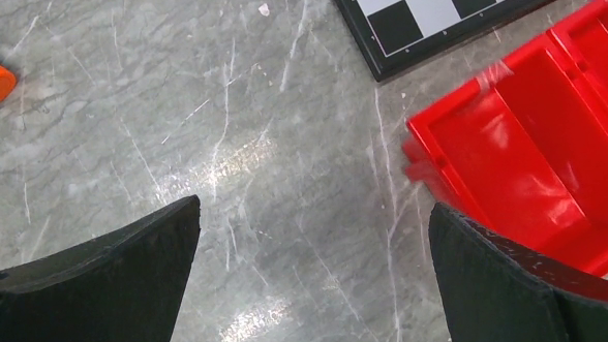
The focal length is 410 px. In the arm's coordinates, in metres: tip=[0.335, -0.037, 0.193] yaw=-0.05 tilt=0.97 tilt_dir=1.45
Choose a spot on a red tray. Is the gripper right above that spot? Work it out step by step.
Red tray: at (543, 148)
Spot straight below the gripper: (300, 202)
Error right in the picture ≈ 0.205 m
Error up in the picture ≈ 0.047 m
Picture right, in the arm's axes = (cos(yaw), sin(yaw)) = (cos(-0.05), sin(-0.05)) = (0.999, -0.050)
Picture up, in the arm's axes = (-sin(yaw), cos(yaw)) = (0.050, 0.999)
Move = error right × picture right + error up × picture up = 0.205 × (0.999, -0.050) + 0.047 × (0.050, 0.999) = (0.207, 0.037) m
New position = tip + move = (0.335, -0.037) + (0.207, 0.037) = (0.542, 0.000) m
Distance to move = √(0.207² + 0.037²) = 0.210 m
Lined up (within 0.02 m)? 0.210 ≥ 0.02, so no
